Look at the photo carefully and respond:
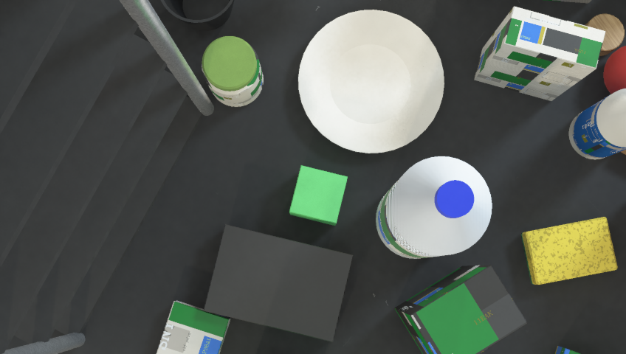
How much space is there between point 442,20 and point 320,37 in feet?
0.478

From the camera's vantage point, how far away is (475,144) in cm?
106.1

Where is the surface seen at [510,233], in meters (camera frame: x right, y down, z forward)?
(0.224, 0.064, 1.051)

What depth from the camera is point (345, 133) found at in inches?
41.30

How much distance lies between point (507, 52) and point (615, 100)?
11.9 centimetres

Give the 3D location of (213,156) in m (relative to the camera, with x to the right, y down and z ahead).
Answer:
(-0.113, -0.023, 1.061)

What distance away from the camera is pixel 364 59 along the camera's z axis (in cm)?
106.8

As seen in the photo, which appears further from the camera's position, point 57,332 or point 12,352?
point 57,332

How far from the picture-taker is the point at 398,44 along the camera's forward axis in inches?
41.92

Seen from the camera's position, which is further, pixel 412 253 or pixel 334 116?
pixel 334 116

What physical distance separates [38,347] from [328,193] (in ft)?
1.106

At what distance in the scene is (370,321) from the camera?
1.042 m

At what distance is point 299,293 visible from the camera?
1.003 m

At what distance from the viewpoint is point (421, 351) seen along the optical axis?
40.69 inches

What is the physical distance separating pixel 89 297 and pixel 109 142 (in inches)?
11.98

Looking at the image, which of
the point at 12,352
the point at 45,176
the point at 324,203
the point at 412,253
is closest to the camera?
the point at 45,176

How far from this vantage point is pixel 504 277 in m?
1.046
